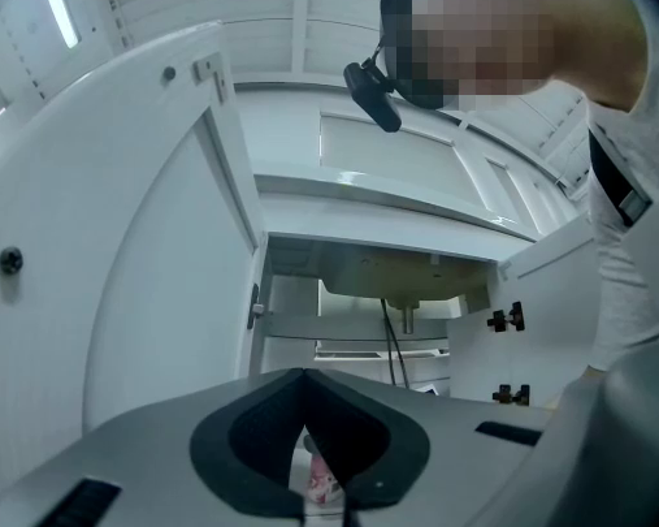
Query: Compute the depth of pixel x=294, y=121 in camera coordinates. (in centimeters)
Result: Approx. 132.9 centimeters
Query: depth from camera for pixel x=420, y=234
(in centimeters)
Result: Approx. 30.9 centimeters
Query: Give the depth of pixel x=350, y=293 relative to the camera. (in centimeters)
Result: Approx. 60.8 centimeters
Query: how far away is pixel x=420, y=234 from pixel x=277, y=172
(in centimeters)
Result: Approx. 24.2 centimeters
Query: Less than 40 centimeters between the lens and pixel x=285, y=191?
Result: Yes
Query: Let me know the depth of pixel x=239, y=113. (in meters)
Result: Approx. 1.310 meters
